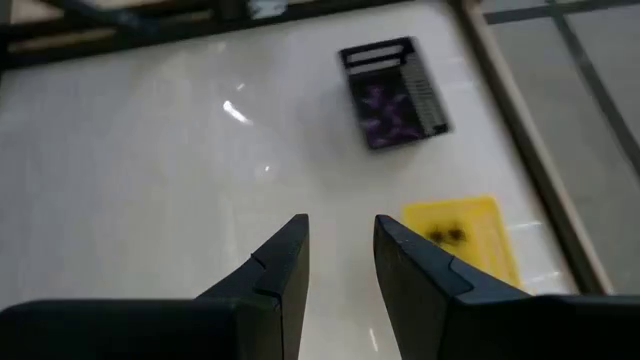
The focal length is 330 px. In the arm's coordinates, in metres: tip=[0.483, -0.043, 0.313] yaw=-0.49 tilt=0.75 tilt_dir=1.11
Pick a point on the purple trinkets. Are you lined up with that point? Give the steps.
Purple trinkets: at (385, 105)
Where the gripper would land, going straight down: (332, 290)
Error right in the picture ≈ 0.083 m
Error up in the picture ≈ 0.257 m
Picture right, in the arm's axes = (cos(yaw), sin(yaw)) = (cos(-0.49), sin(-0.49)) = (0.882, -0.471)
Picture up, in the arm's axes = (-sin(yaw), cos(yaw)) = (0.471, 0.882)
Move = error right × picture right + error up × picture up = 0.083 × (0.882, -0.471) + 0.257 × (0.471, 0.882) = (0.194, 0.188) m
New position = tip + move = (0.483, -0.043) + (0.194, 0.188) = (0.677, 0.145) m
Length of the move = √(0.194² + 0.188²) = 0.270 m
Lined up (within 0.02 m)? 0.270 ≥ 0.02, so no
